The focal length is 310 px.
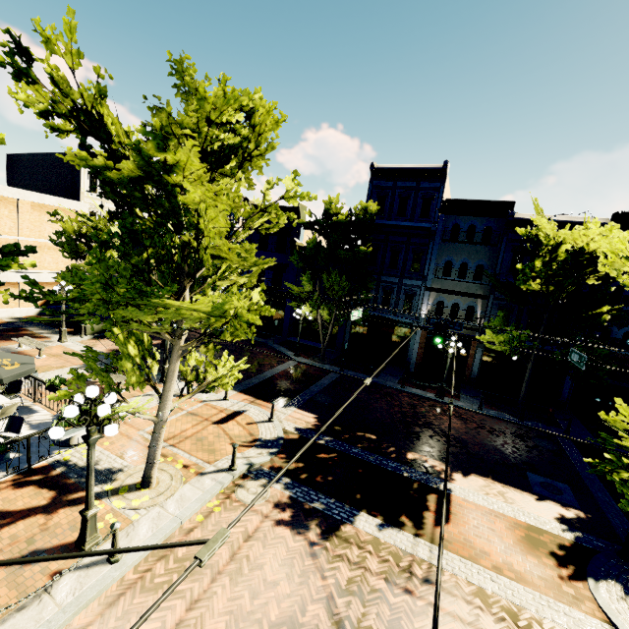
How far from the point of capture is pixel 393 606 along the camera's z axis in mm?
6672

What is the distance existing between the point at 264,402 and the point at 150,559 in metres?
8.38

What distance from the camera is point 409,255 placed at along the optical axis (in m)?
23.1

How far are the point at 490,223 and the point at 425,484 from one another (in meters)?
17.1

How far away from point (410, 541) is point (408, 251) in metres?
18.5

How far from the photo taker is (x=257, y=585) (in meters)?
6.72

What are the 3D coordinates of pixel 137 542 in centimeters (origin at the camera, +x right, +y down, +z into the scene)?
(-404, 518, 716)

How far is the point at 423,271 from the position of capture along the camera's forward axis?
22.6 meters

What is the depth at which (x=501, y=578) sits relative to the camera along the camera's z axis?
7664 millimetres

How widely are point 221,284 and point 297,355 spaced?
1448 centimetres

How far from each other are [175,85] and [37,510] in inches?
393

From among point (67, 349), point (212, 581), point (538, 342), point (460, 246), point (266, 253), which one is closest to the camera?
point (212, 581)

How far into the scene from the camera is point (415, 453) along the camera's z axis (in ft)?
41.3

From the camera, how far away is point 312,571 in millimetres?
7191

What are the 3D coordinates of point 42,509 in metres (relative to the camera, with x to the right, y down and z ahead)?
(-6.64, 4.77, 7.68)

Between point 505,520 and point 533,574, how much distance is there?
1.77 metres

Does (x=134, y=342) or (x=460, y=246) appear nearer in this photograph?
(x=134, y=342)

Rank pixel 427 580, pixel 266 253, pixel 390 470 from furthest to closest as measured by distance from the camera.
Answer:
pixel 266 253, pixel 390 470, pixel 427 580

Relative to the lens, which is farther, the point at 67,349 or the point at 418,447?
the point at 67,349

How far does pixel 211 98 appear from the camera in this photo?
15.7 ft

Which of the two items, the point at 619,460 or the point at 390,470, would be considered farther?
the point at 390,470

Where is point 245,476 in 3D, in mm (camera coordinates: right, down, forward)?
(-2196, 5125, 9969)

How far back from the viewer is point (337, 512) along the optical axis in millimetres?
9000
